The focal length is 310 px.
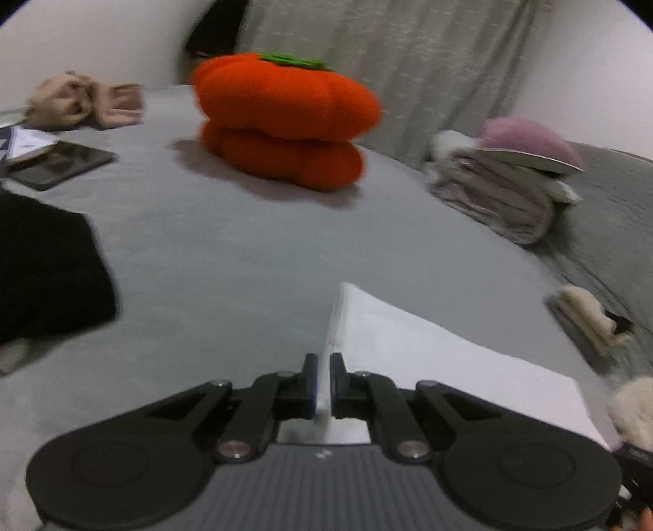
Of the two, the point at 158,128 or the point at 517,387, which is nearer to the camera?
the point at 517,387

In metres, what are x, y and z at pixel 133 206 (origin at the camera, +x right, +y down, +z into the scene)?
(-0.212, -0.089, 0.291)

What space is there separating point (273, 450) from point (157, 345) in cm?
15.3

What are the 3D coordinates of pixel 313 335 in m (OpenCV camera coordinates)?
(-0.007, 0.039, 0.244)

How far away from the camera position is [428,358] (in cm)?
24.6

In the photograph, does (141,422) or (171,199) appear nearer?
(141,422)

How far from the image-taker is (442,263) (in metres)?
0.478

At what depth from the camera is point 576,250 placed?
2.606 ft

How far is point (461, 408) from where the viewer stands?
79mm

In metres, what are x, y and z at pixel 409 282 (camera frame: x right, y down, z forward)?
(0.112, -0.004, 0.381)

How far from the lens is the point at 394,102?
1975mm

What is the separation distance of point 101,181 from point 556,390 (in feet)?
2.081

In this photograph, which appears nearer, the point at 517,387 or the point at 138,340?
the point at 138,340

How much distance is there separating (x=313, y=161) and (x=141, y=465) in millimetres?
519

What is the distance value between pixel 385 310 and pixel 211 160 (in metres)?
0.404

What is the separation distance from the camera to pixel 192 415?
71 mm

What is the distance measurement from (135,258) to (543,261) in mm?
1191

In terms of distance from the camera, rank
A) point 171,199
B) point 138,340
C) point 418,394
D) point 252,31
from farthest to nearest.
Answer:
1. point 252,31
2. point 171,199
3. point 138,340
4. point 418,394

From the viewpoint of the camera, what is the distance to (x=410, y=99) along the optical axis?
1.947 meters

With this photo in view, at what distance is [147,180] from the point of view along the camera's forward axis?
0.349 metres

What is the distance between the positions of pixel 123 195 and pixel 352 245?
0.988ft

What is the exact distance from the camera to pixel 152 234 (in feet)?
0.873

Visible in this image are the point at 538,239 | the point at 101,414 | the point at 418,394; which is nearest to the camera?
the point at 418,394
